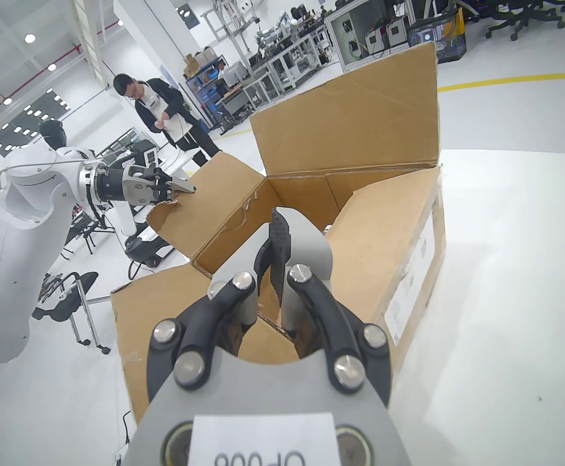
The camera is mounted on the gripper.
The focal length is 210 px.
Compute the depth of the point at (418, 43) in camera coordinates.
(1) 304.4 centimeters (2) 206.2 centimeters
2
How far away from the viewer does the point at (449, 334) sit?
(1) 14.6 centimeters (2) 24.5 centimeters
2
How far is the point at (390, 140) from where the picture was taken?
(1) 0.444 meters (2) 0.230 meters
2
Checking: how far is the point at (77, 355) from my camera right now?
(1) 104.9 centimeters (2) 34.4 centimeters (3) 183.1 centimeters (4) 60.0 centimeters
3
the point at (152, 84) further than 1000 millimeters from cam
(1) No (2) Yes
2
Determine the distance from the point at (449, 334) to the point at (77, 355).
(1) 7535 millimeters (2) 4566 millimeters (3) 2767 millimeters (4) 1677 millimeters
3
